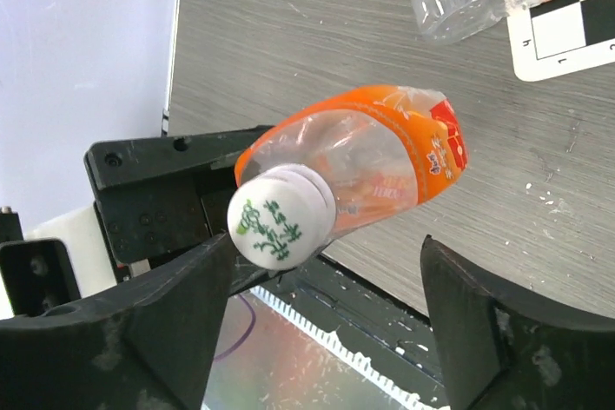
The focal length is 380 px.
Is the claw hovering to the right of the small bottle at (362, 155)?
No
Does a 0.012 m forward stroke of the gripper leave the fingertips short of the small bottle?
Yes
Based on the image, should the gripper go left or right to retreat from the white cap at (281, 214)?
right
